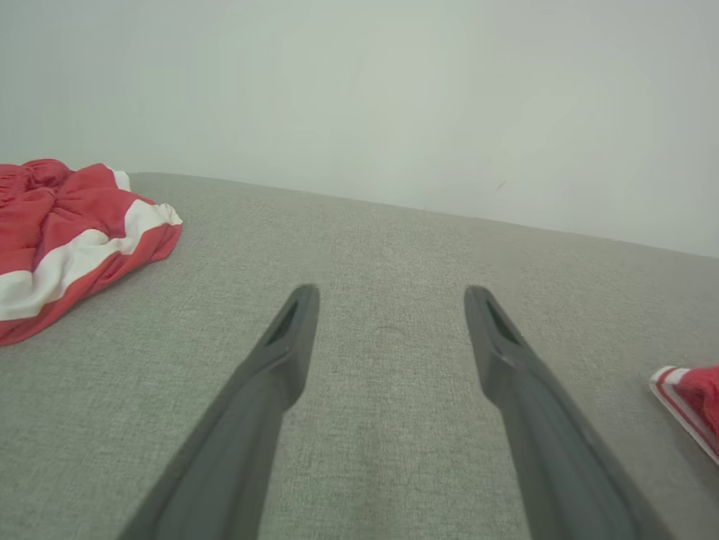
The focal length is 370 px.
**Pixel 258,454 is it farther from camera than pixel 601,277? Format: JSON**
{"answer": false}

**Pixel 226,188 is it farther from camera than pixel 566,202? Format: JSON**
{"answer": false}

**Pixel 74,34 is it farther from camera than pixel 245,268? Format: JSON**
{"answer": true}

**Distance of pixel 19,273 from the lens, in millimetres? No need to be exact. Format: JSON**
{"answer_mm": 217}

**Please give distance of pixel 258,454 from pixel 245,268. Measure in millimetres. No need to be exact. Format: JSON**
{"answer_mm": 232}

